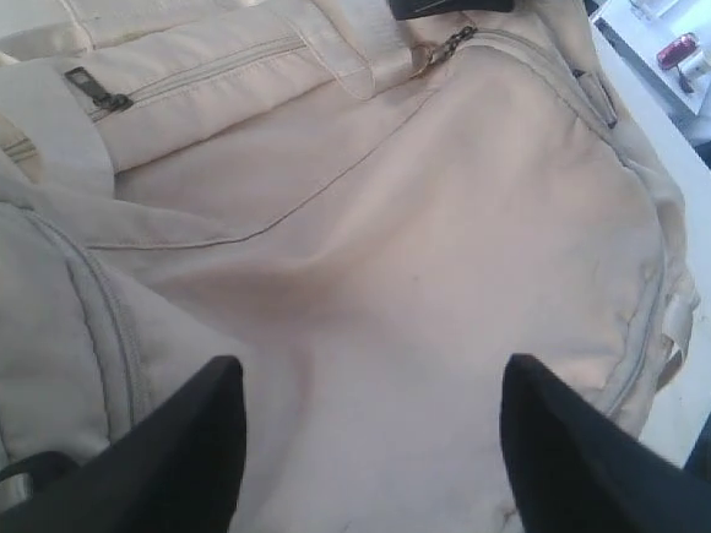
Of the spot at pixel column 304, row 529 and the spot at pixel column 486, row 257, the one sitting further away is the spot at pixel column 486, row 257.
The spot at pixel column 152, row 244 has a depth from the camera of 314 mm.
From the viewpoint of this photo, the spot at pixel column 120, row 309 is 207 mm away.
Measured from the camera, the spot at pixel column 77, row 281 is 196 mm away.
The camera sees the spot at pixel column 337, row 415 at a depth of 340 mm.
